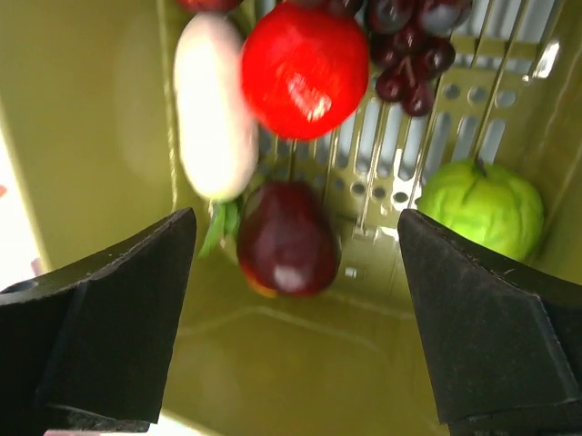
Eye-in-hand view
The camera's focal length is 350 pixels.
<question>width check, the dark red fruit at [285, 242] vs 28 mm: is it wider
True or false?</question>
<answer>true</answer>
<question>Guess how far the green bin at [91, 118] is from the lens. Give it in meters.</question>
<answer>approx. 0.197 m</answer>
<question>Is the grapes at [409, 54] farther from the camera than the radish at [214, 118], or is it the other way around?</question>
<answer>the radish</answer>
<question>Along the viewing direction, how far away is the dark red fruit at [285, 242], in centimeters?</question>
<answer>approx. 22.9 cm</answer>
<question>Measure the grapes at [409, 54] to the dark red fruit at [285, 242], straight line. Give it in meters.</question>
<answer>approx. 0.127 m</answer>
